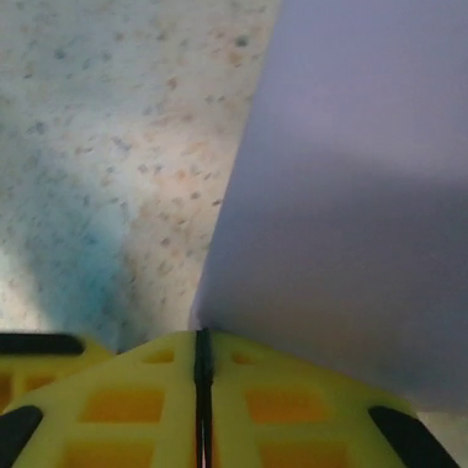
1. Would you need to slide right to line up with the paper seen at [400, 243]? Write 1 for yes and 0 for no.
1
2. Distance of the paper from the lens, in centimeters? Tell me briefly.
About 7.4cm from the camera.
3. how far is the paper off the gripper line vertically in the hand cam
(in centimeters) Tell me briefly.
Looks like 3.0cm up.
